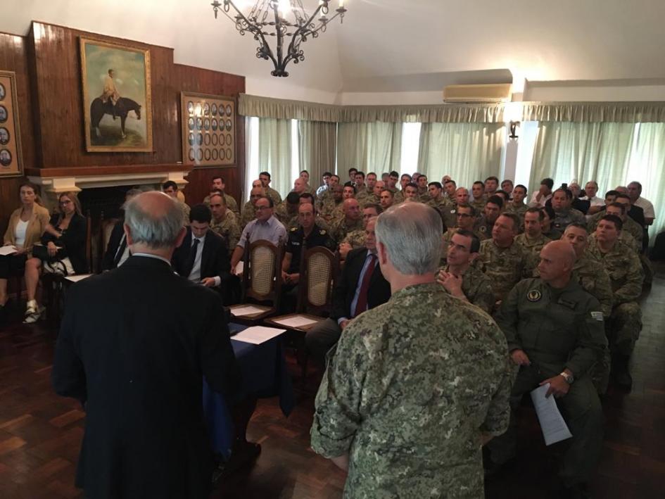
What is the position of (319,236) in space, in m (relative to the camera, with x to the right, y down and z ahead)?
(-0.12, -0.12, 4.57)

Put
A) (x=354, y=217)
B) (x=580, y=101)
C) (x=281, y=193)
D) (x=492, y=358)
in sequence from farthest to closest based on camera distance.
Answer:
(x=281, y=193), (x=580, y=101), (x=354, y=217), (x=492, y=358)

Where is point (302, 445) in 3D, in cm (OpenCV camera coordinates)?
(-17, 112, 281)

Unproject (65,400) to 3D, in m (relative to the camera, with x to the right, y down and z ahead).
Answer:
(-1.77, 1.00, 3.26)

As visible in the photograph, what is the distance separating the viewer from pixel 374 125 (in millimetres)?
10461

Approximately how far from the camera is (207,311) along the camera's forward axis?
146cm

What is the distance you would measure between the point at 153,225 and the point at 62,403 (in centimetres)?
243

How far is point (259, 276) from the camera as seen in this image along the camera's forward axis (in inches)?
162

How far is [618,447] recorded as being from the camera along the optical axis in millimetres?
2887

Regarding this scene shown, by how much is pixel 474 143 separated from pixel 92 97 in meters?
6.56

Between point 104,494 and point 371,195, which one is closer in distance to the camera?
point 104,494

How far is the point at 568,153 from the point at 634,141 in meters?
0.99

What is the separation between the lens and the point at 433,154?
32.5 feet

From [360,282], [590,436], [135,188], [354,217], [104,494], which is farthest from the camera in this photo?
[135,188]

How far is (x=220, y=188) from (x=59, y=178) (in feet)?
7.26

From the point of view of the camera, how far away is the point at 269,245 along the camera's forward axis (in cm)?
406

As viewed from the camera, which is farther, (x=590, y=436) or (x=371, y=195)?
(x=371, y=195)

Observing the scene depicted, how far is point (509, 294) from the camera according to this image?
2852 mm

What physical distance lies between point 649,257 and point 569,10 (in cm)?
413

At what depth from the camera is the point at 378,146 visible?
10516mm

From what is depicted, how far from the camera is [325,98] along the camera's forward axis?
10.3m

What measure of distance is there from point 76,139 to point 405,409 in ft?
20.2

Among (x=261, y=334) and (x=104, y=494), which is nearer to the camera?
(x=104, y=494)
